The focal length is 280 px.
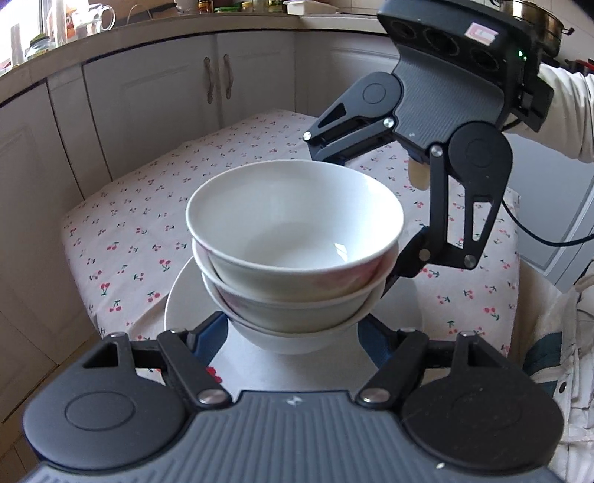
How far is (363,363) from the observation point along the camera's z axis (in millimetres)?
183

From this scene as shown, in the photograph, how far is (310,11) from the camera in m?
0.785

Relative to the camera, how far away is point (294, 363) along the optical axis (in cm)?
18.9

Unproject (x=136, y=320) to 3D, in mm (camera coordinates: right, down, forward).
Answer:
(-146, 67, 221)

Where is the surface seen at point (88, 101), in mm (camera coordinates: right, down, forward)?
(-461, -330, 424)

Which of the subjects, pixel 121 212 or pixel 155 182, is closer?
pixel 121 212

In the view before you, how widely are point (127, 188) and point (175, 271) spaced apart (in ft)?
0.762

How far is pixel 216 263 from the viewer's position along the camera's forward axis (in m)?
0.105

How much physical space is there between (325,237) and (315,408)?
125 mm

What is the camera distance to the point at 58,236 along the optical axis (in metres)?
0.489

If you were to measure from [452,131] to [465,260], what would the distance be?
78 millimetres

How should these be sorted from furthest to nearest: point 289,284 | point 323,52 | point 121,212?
point 323,52 > point 121,212 > point 289,284

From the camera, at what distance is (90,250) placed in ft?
0.947

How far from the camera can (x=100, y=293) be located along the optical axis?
0.801 ft

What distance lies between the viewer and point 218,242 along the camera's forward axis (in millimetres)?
143

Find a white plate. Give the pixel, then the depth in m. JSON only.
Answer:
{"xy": [178, 301], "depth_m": 0.188}

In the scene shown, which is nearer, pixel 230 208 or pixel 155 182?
pixel 230 208

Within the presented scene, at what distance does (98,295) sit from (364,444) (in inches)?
11.86
